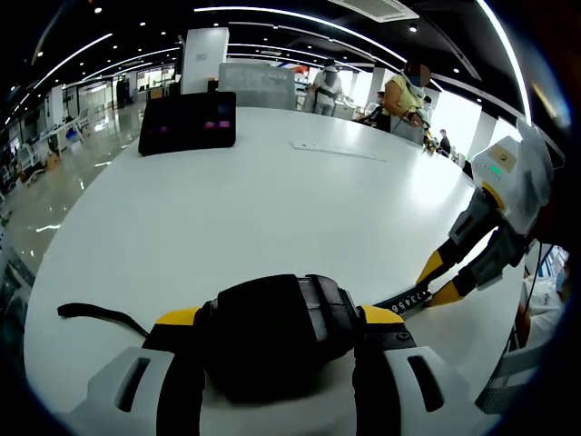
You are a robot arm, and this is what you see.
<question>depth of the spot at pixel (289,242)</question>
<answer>The spot at pixel (289,242) sits about 21.9 centimeters away.</answer>
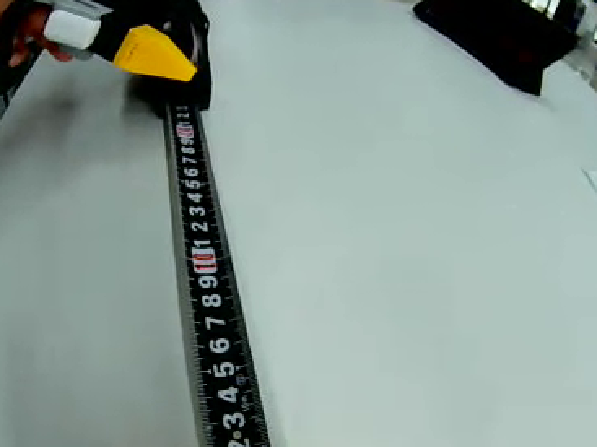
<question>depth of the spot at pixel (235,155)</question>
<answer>The spot at pixel (235,155) sits about 20.8 centimeters away.</answer>
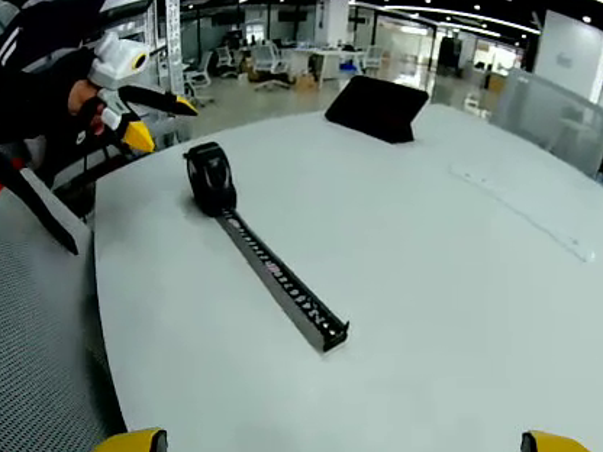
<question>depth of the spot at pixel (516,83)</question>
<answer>The spot at pixel (516,83) sits about 91.1 centimeters away.</answer>
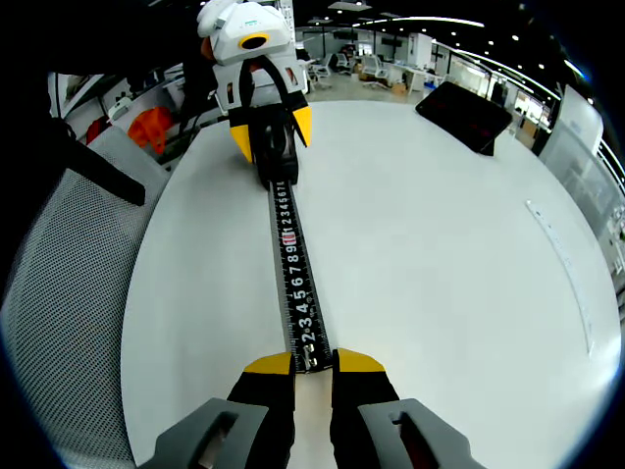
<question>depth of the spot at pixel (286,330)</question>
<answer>The spot at pixel (286,330) sits about 13.3 centimeters away.</answer>
